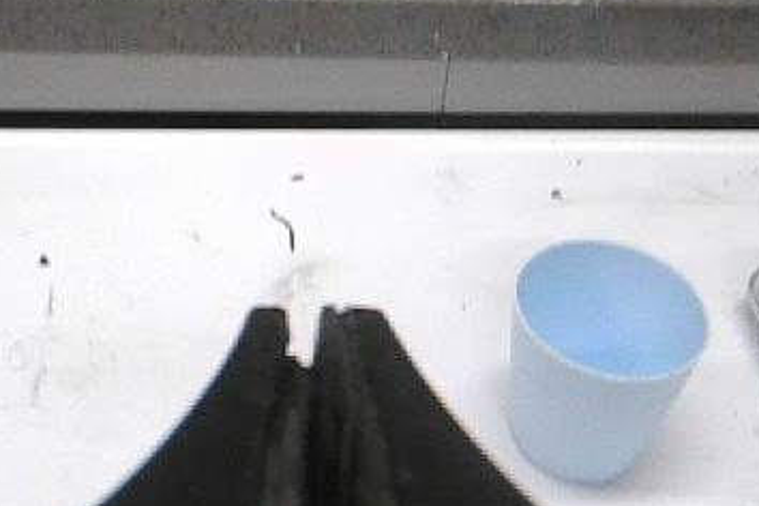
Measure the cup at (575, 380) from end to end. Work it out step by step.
Physical size ~ 9.8 cm
Endpoints: (535, 462), (640, 253)
Apparent size = sqrt((640 - 535)**2 + (462 - 253)**2) = 234 px
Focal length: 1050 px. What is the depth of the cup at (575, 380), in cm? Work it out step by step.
Distance = focal length * physical size / apparent size = 1050 * 9.8 / 234 = 44.0 cm
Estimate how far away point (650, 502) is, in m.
0.441
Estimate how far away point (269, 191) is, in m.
0.587
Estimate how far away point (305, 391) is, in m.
0.113
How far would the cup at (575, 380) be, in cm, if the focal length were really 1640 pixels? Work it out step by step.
Distance = focal length * physical size / apparent size = 1640 * 9.8 / 234 = 68.7 cm
